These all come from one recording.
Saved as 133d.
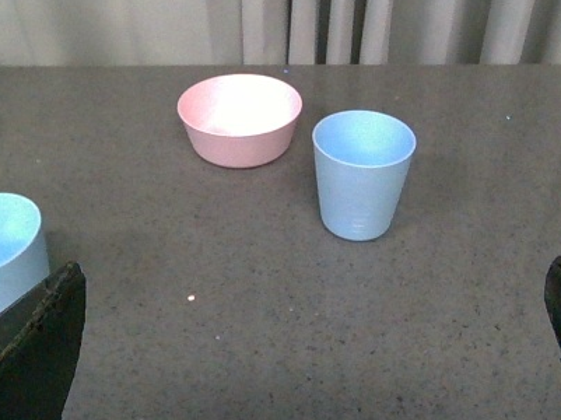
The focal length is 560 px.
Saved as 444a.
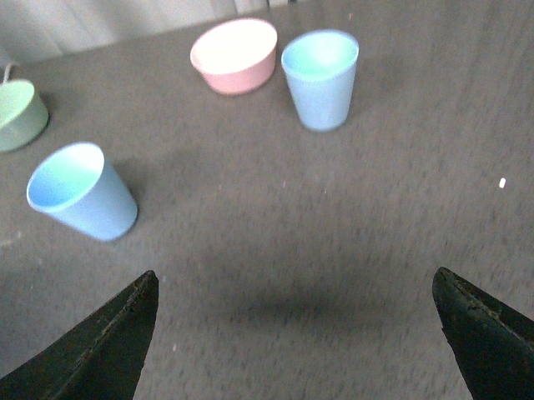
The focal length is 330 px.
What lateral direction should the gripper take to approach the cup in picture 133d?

Right.

